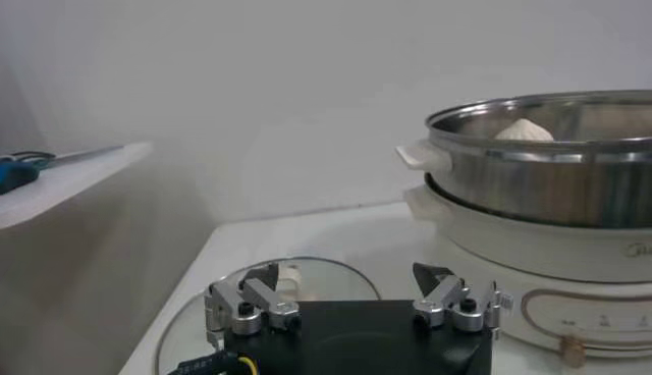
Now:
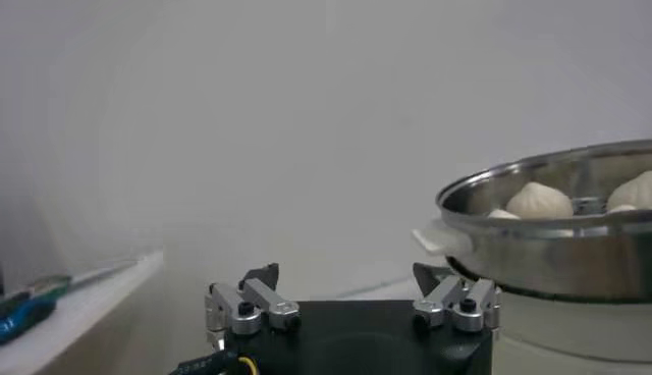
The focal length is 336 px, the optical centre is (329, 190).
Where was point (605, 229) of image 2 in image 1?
[579, 157]
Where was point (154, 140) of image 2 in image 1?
[143, 22]
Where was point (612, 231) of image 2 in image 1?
[586, 159]
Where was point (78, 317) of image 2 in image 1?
[63, 185]
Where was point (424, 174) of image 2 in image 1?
[420, 103]
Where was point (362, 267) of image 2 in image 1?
[344, 186]
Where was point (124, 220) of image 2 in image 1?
[109, 106]
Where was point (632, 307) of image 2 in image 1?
[582, 230]
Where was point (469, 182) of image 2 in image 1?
[462, 112]
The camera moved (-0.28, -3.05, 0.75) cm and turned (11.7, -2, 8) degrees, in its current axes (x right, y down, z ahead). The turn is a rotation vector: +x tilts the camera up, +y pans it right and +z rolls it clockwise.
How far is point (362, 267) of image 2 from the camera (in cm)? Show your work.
Same point in image 1: (344, 186)
Lens distortion: small
With the camera's turn undone = (344, 186) rotated by (-11.7, 2, -8) degrees = (360, 252)
Disparity in y = 252 − 267 = -15 px
Pixels from centre = 252 − 190 = 62 px
Depth = (focal length × move down − pixels from centre × move ahead) / disparity = (336 × (-3.05) − 62 × 0.75) / (-15) = (-1024.8 − 46.5) / (-15) = -1071.3 / (-15) = 71.4 cm
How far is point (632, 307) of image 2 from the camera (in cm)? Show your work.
Same point in image 1: (582, 230)
Lens distortion: small
With the camera's turn undone = (582, 230) rotated by (-11.7, 2, -8) degrees = (619, 265)
Disparity in y = 265 − 307 = -42 px
Pixels from centre = 265 − 190 = 75 px
Depth = (focal length × move down − pixels from centre × move ahead) / disparity = (336 × (-3.05) − 75 × 0.75) / (-42) = (-1024.8 − 56.25) / (-42) = -1081.05 / (-42) = 25.7 cm
